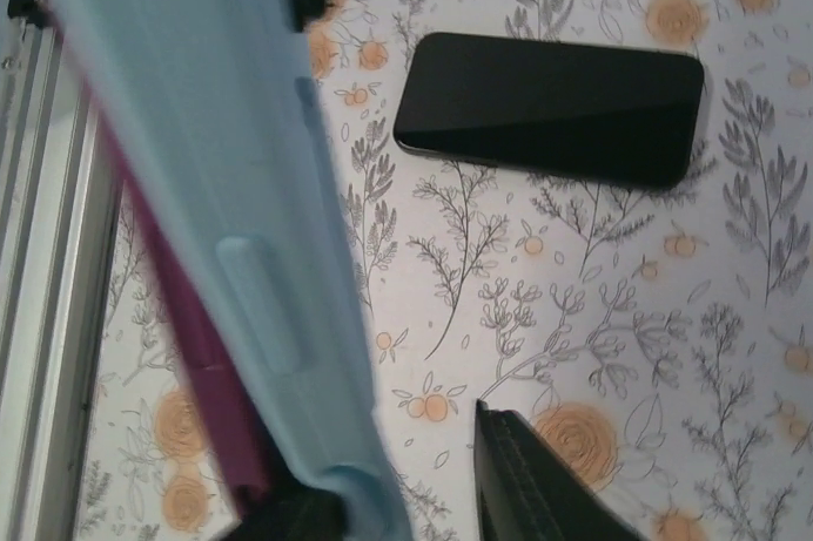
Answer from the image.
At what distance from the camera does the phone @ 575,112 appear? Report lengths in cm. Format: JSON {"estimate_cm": 25.2}
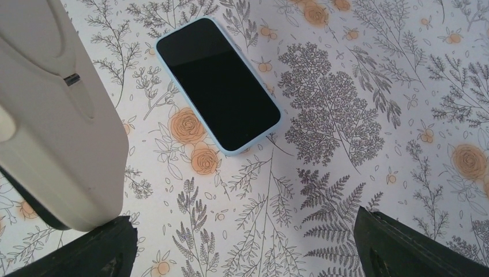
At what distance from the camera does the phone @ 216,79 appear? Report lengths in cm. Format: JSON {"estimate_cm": 25.7}
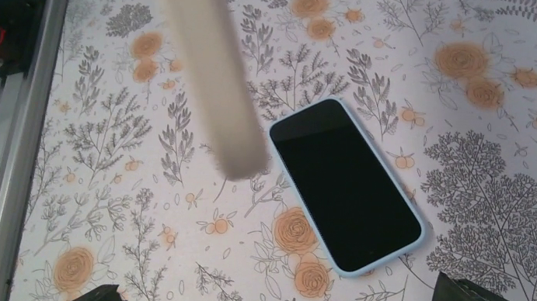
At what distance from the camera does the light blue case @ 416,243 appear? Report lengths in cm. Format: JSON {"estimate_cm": 24.1}
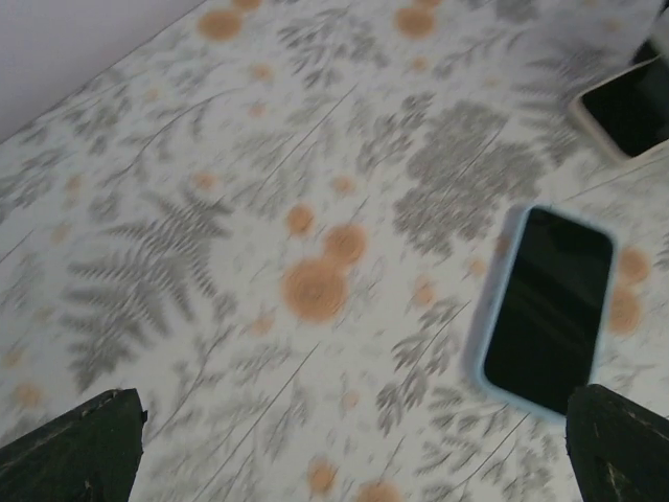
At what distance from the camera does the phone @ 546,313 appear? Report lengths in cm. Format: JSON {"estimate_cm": 31.3}
